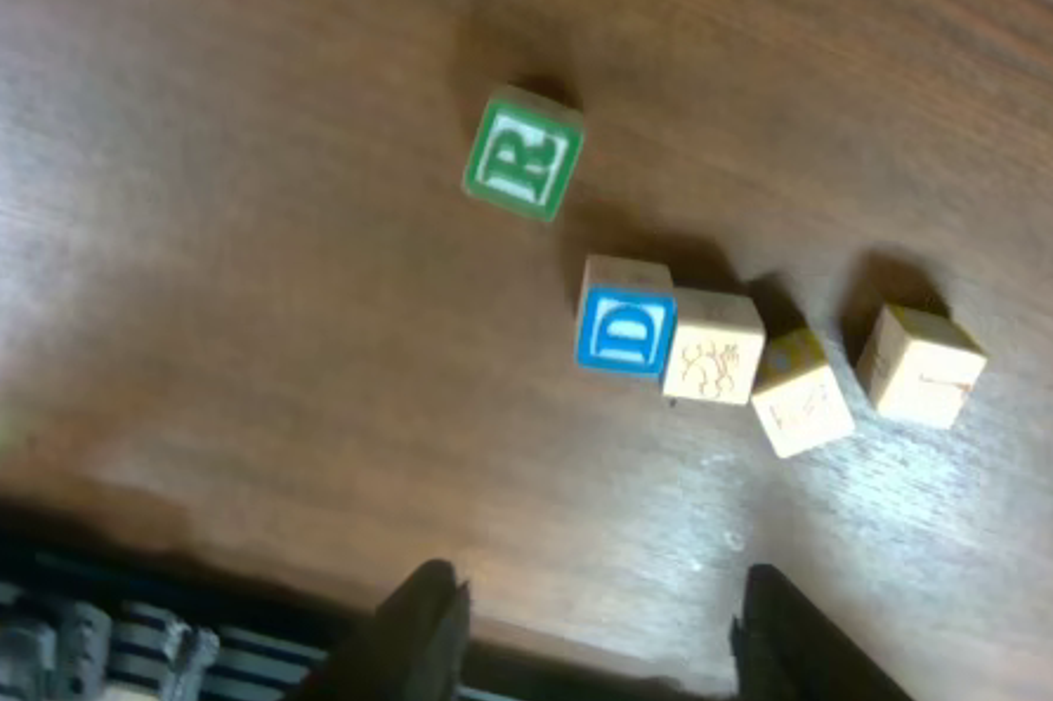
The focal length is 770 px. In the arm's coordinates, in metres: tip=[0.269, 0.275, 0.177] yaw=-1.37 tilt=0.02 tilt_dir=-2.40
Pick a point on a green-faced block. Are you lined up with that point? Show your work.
Green-faced block: at (525, 149)
Going straight down, the gripper lands at: (592, 188)
Error right in the image ≈ -0.019 m
Error up in the image ≈ 0.020 m
Image right, in the arm's axes = (cos(yaw), sin(yaw)) = (cos(-1.37), sin(-1.37)) = (0.199, -0.980)
Image up, in the arm's axes = (-sin(yaw), cos(yaw)) = (0.980, 0.199)
Move = error right · image right + error up · image up = -0.019 · (0.199, -0.980) + 0.020 · (0.980, 0.199) = (0.016, 0.023) m
Target = tip + move = (0.269, 0.275) + (0.016, 0.023) = (0.285, 0.298) m
Distance to move = √(0.016² + 0.023²) = 0.028 m
Lined up (within 0.02 m)? 0.028 ≥ 0.02, so no
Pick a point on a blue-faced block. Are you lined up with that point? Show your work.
Blue-faced block: at (626, 324)
Going straight down, the gripper lands at: (592, 188)
Error right in the image ≈ 0.012 m
Error up in the image ≈ -0.038 m
Image right, in the arm's axes = (cos(yaw), sin(yaw)) = (cos(-1.37), sin(-1.37)) = (0.199, -0.980)
Image up, in the arm's axes = (-sin(yaw), cos(yaw)) = (0.980, 0.199)
Move = error right · image right + error up · image up = 0.012 · (0.199, -0.980) + (-0.038) · (0.980, 0.199) = (-0.035, -0.019) m
Target = tip + move = (0.269, 0.275) + (-0.035, -0.019) = (0.234, 0.256) m
Distance to move = √((-0.035)² + (-0.019)²) = 0.040 m
Lined up (within 0.02 m)? 0.040 ≥ 0.02, so no
